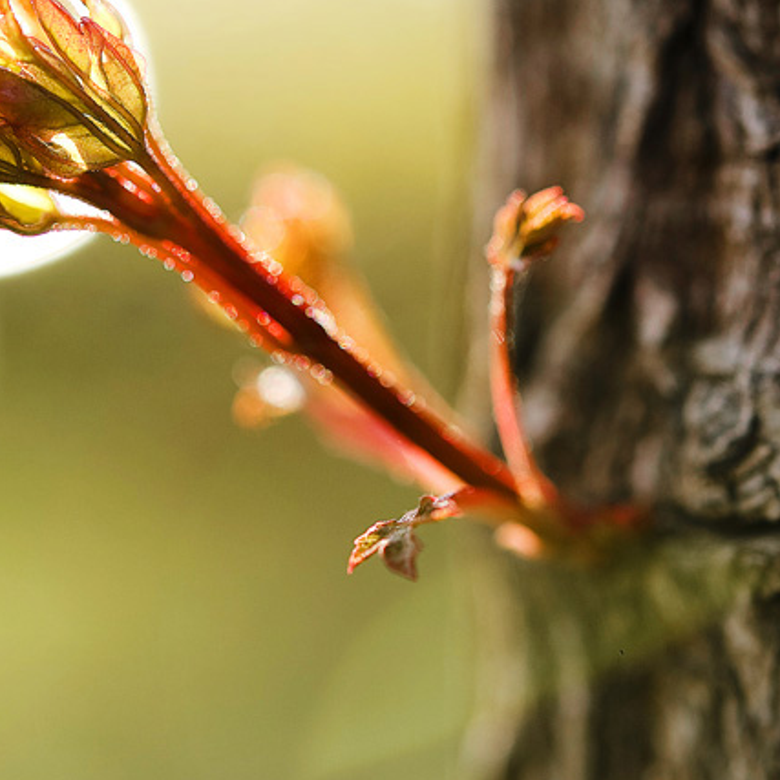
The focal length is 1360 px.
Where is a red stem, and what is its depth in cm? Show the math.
Position in the image: (327, 338)
Edge pixels: (148, 167), (517, 503)
Span in the image = sqrt((517 - 148)^2 + (503 - 167)^2) = 499 px
Actual span ≈ 3.5 cm
Depth = focal length * actual span / span in the image = 1360 * 3.5 / 499 = 9.5 cm
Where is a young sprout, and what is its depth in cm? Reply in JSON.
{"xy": [119, 181], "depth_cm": 9.3}
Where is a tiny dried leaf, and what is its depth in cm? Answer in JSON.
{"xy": [402, 536], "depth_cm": 9.1}
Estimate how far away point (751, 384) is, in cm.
10.9
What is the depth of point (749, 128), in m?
0.108
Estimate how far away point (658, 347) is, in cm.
12.0
